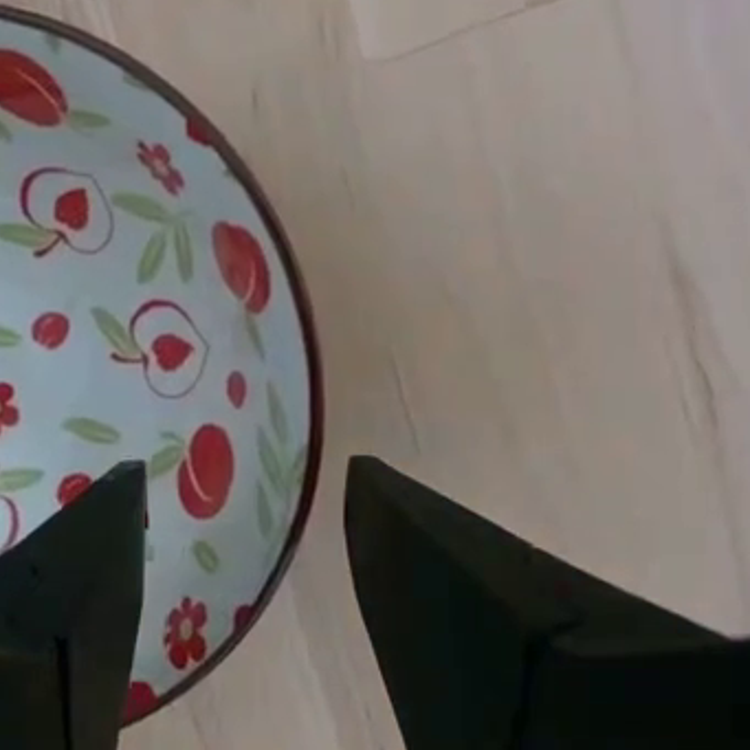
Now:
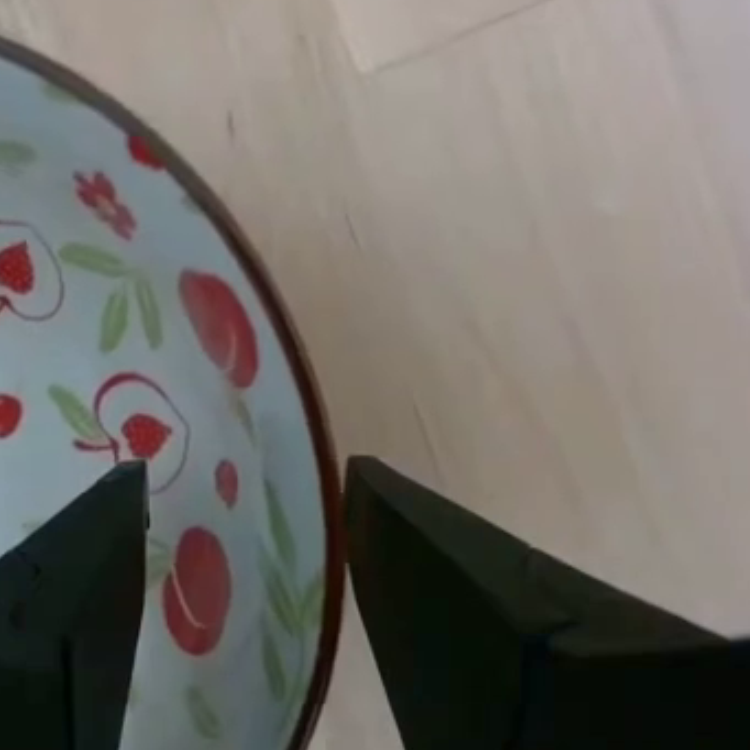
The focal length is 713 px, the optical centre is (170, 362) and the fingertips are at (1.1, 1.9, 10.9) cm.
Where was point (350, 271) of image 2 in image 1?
[346, 228]
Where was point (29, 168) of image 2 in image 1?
[99, 132]
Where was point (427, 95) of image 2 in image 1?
[421, 85]
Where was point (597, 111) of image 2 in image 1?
[559, 108]
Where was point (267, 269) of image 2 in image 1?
[277, 221]
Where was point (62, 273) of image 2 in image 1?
[113, 216]
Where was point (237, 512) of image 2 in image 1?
[243, 410]
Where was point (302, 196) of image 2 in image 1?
[309, 162]
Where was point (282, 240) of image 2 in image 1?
[292, 199]
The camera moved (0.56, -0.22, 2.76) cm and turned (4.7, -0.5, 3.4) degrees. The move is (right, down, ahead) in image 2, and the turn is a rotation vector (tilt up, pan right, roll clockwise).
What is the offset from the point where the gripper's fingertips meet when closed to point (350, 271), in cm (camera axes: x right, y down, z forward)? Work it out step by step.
Same point in image 1: (346, 228)
Lens distortion: small
Corrected for the turn = (346, 228) rotated by (-4.7, 0.5, -3.4) degrees = (344, 277)
Disparity in x = 344 - 350 = -6 px, too small to triangulate
Depth ~ 12.0 cm
Right of the camera = (x - centre x) * depth / focal length = (350 - 170) * 12.0 / 713 = 3.0 cm
Down from the camera = (y - centre y) * depth / focal length = (271 - 362) * 12.0 / 713 = -1.5 cm
From the fingertips = (right, down, depth) - fingertips = (3.0, -1.5, 12.0) - (1.1, 1.9, 10.9) = (1.9, -3.4, 1.1) cm
Between the fingers? no
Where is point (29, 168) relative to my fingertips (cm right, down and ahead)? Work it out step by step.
Same point in image 1: (99, 132)
Lens distortion: small
Corrected for the turn = (99, 132) rotated by (-4.7, 0.5, -3.4) degrees = (95, 199)
Disparity in x = 95 - 29 = 66 px
Pixels from centre = 95 - 170 = -75 px
Depth = (focal length * move right - pixels from centre * move ahead) / disparity = (713 * 0.56 - (-75) * 2.76) / 66 = (399.28 - (-207)) / 66 = 606.28 / 66 = 9.2 cm
Right of the camera = (x - centre x) * depth / focal length = (29 - 170) * 9.2 / 713 = -1.8 cm
Down from the camera = (y - centre y) * depth / focal length = (168 - 362) * 9.2 / 713 = -2.5 cm
From the fingertips = (right, down, depth) - fingertips = (-1.8, -2.5, 9.2) - (1.1, 1.9, 10.9) = (-2.9, -4.4, -1.7) cm
Between the fingers? no
